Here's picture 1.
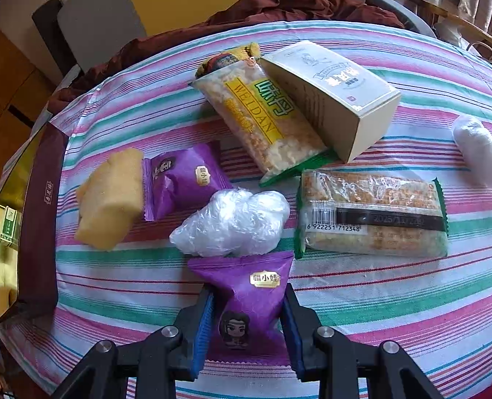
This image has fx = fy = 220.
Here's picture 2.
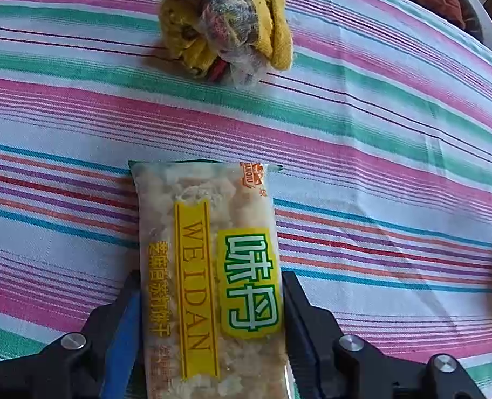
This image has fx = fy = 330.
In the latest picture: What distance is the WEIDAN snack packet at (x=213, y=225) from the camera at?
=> 114 millimeters
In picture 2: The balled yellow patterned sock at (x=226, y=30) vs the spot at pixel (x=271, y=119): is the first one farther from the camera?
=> nope
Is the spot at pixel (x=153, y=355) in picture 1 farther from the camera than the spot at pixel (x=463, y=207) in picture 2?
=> nope
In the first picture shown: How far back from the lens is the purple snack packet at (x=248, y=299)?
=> 93 millimeters
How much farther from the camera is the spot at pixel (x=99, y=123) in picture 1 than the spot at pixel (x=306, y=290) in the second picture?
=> 120 millimeters
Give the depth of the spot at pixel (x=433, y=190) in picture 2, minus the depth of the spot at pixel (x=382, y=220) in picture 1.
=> 69 millimeters
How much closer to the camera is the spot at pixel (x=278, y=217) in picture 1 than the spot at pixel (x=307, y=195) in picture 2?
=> 35 millimeters
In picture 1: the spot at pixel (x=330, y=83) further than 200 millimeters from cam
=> nope
